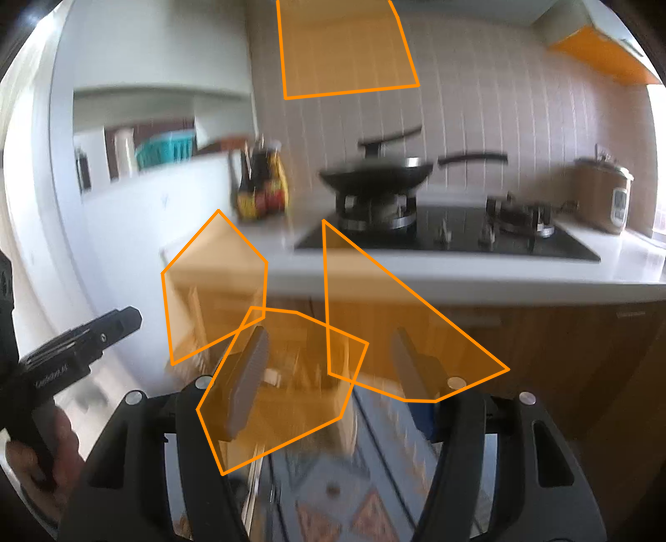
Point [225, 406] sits 7cm from the camera.
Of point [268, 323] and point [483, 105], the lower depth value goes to point [268, 323].
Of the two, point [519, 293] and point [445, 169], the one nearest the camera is point [519, 293].
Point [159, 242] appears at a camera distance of 55cm.
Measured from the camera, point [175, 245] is 59cm away.
